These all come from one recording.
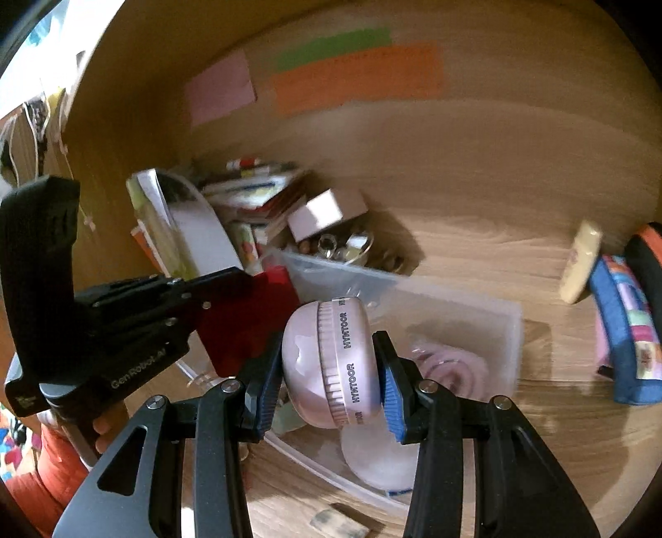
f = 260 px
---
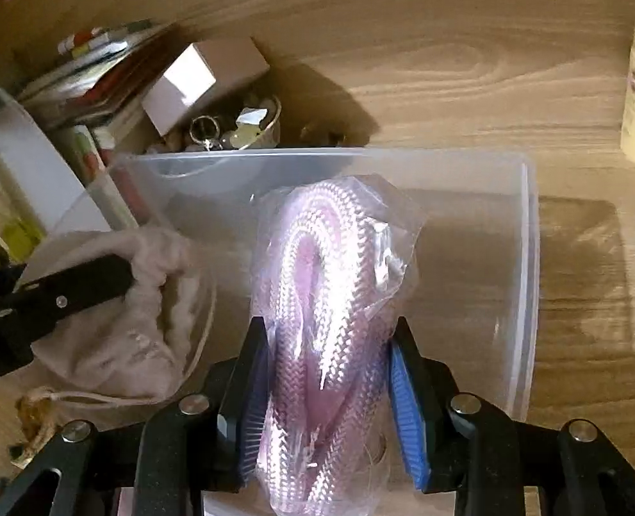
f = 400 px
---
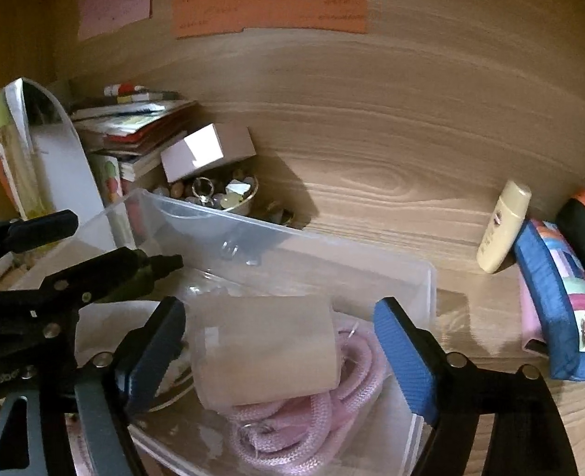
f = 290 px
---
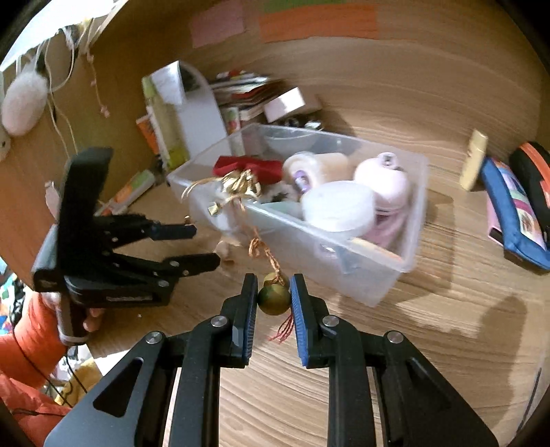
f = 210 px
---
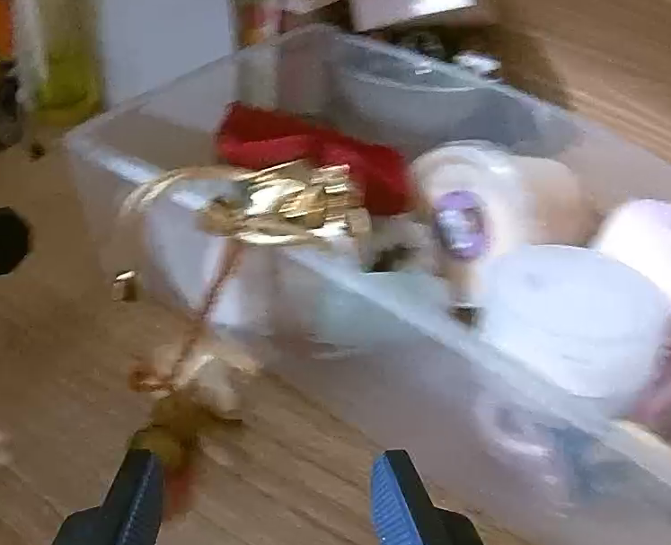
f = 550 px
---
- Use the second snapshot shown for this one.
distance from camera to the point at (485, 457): 6 cm
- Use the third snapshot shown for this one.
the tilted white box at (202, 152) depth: 24 cm
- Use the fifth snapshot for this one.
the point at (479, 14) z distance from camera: 30 cm
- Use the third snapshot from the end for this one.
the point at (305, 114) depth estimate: 27 cm
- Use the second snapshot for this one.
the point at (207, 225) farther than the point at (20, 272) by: 11 cm
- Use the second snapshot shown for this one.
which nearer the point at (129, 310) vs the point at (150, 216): The point at (129, 310)
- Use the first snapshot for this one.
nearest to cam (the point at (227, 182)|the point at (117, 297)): The point at (117, 297)
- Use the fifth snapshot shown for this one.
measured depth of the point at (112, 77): 36 cm
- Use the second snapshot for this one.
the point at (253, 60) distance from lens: 27 cm
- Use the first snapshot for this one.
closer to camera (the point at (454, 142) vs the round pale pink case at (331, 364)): The round pale pink case at (331, 364)
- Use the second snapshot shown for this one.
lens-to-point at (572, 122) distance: 25 cm
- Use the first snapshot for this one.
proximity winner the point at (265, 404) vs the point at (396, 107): The point at (265, 404)
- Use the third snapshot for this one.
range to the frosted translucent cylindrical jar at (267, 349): 12 cm
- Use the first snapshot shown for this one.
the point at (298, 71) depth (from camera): 23 cm
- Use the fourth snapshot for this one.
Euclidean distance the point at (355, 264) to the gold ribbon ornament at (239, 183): 13 cm
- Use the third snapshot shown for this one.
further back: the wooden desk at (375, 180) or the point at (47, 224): The wooden desk at (375, 180)
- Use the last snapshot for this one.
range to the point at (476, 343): 13 cm
